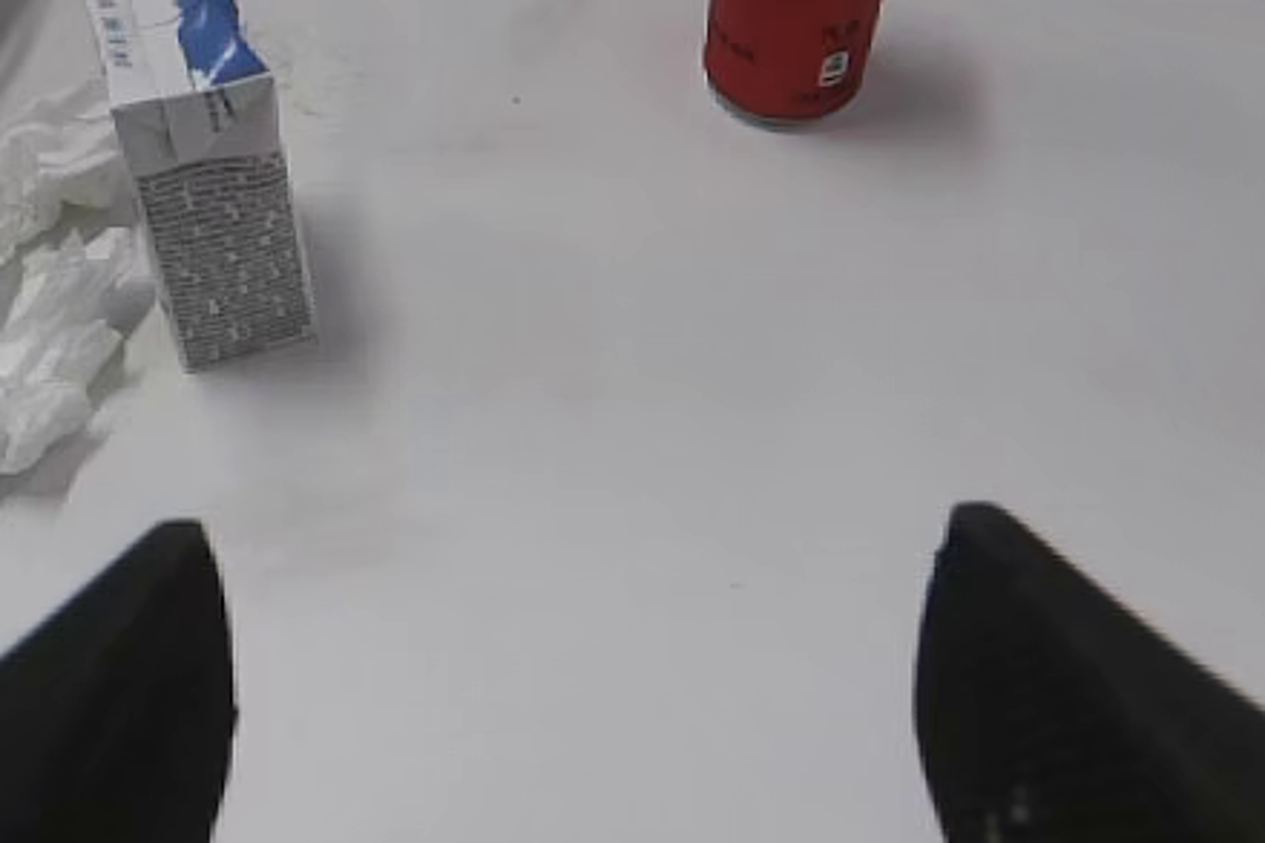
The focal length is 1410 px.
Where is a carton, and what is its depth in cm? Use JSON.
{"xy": [199, 151], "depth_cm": 34.1}
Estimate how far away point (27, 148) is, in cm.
41.4
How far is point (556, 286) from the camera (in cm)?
43.0
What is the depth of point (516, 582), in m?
0.367
